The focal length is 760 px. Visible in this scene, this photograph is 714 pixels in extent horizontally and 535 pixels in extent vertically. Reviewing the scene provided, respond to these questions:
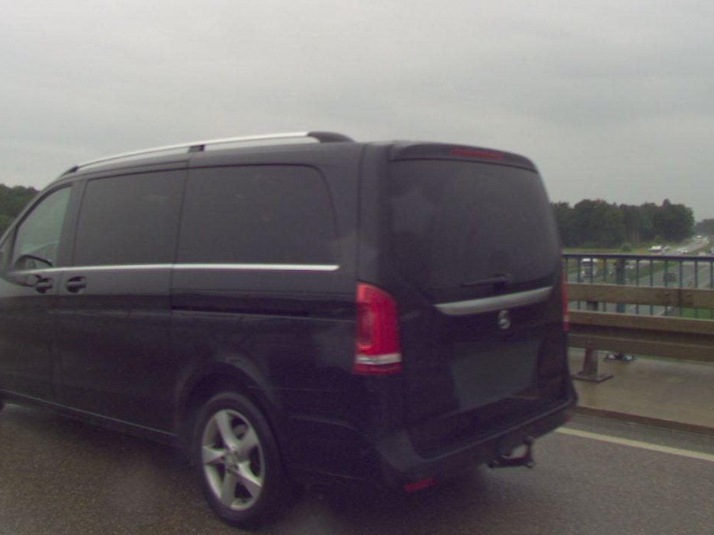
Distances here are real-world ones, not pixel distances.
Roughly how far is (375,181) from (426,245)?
0.37 m

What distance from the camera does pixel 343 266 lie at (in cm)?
315

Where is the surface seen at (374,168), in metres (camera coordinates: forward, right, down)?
(2.95, 0.07, -0.38)

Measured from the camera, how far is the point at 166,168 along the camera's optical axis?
422cm

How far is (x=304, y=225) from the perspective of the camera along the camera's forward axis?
3.23 metres

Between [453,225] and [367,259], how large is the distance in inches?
16.1

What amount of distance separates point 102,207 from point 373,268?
2.21 metres

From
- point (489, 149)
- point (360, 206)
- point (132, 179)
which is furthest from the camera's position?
point (132, 179)

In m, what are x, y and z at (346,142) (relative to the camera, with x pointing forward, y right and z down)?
(3.17, -0.04, -0.52)

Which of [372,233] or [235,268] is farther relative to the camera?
[235,268]

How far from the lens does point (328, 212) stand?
333cm

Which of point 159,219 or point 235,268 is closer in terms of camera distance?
point 235,268

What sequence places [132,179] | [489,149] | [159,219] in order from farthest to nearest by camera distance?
[132,179] → [159,219] → [489,149]

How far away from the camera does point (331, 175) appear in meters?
3.38

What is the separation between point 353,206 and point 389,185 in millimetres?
165

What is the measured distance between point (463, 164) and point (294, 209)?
2.36 ft

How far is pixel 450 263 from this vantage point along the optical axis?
9.20 feet

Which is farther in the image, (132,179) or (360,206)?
(132,179)

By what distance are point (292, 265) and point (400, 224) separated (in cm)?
62

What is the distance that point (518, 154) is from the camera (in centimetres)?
269

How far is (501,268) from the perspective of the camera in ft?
8.88

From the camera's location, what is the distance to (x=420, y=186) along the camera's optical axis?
303 centimetres

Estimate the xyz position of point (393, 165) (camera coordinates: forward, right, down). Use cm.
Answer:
(293, 14, -39)
